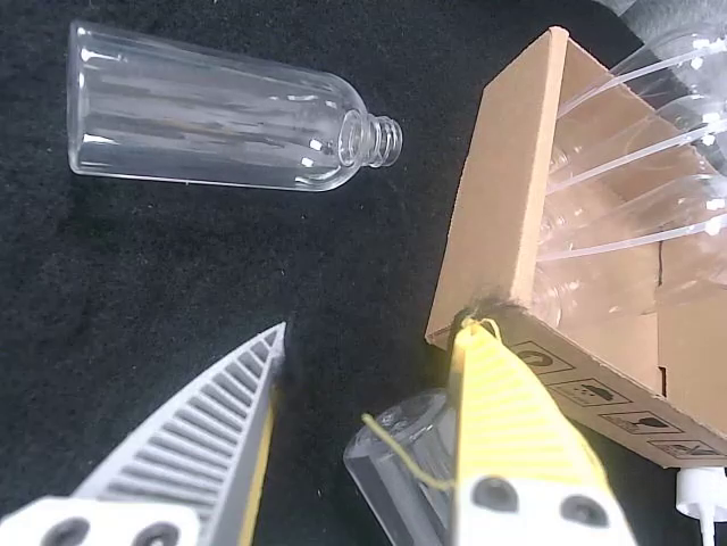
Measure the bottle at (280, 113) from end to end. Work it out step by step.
Actual span ≈ 10.9 cm
Edges: (67, 96), (396, 123)
Span in pixels = √((396 − 67)² + (123 − 96)²) = 330 px
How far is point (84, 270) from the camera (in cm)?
15.5
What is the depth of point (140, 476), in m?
0.09
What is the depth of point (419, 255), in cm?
21.9
